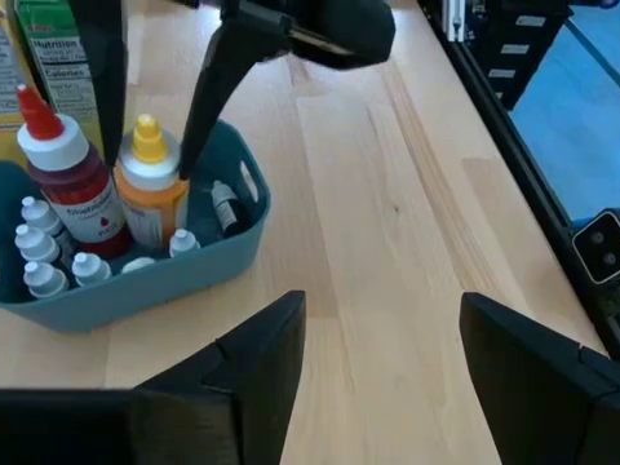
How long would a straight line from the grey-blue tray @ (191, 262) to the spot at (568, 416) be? 20.6 centimeters.
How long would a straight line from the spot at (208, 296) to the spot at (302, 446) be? 11.0 centimeters.
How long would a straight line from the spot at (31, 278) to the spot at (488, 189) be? 33.7 centimeters.
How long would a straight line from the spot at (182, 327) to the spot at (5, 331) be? 9.9 centimeters.
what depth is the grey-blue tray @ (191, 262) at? 23.7 centimeters.
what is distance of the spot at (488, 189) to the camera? 36.0 centimeters.
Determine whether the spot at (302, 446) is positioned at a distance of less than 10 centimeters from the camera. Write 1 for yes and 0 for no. 0
